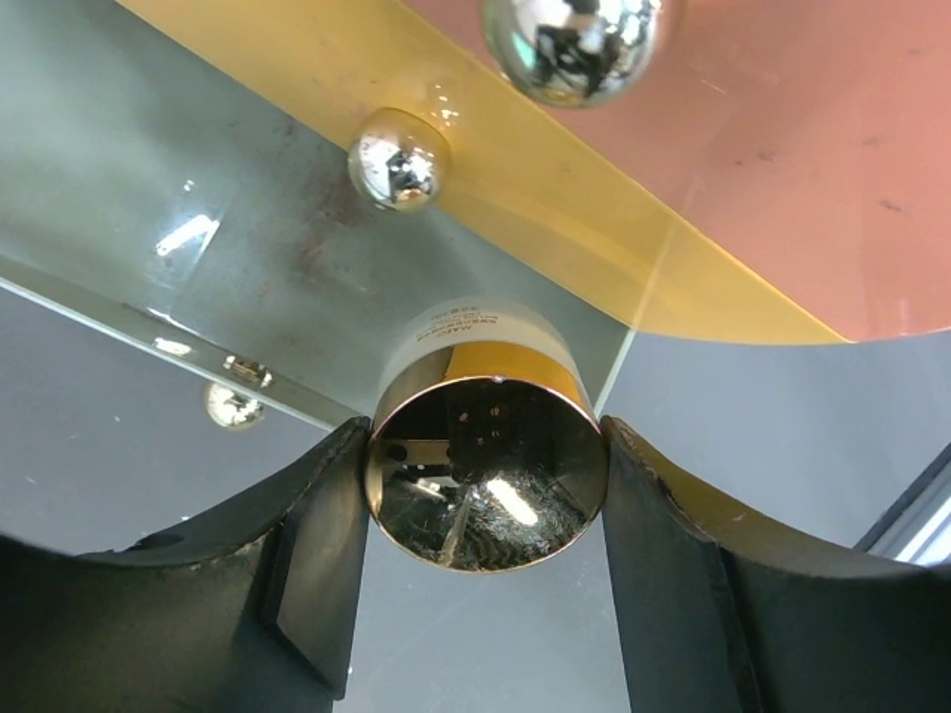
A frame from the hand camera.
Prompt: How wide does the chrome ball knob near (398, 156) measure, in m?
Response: Looks like 0.021m.

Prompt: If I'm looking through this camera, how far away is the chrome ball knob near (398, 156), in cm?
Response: I'd estimate 12.2cm.

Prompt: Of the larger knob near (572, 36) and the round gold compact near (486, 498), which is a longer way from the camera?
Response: The round gold compact.

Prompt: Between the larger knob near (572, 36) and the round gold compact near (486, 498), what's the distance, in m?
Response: Around 0.094m, point to point.

